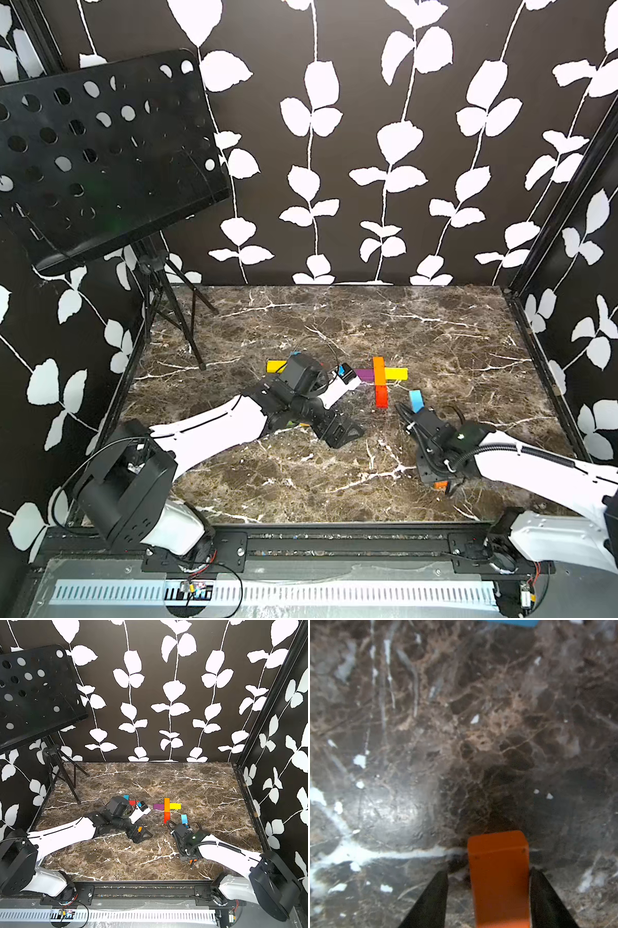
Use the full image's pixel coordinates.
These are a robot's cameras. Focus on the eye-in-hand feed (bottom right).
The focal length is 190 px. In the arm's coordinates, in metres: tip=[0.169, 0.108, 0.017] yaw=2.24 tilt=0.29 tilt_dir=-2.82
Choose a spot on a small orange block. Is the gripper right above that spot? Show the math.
Small orange block: pixel (499, 861)
Going straight down, the gripper lands at: (488, 879)
Gap right in the picture ≈ 0.005 m
Gap up in the picture ≈ 0.013 m
Picture right, in the arm's axes = (cos(yaw), sin(yaw)) = (cos(2.24), sin(2.24)) = (-0.620, 0.784)
Picture up, in the arm's axes = (-sin(yaw), cos(yaw)) = (-0.784, -0.620)
Move = gap right × picture right + gap up × picture up = 0.005 × (-0.620, 0.784) + 0.013 × (-0.784, -0.620) = (-0.013, -0.004) m
New position = tip + move = (0.169, 0.108) + (-0.013, -0.004) = (0.156, 0.104) m
Distance to move = √((-0.013)² + (-0.004)²) = 0.014 m
Lined up (within 0.02 m)? 0.014 < 0.02, so yes
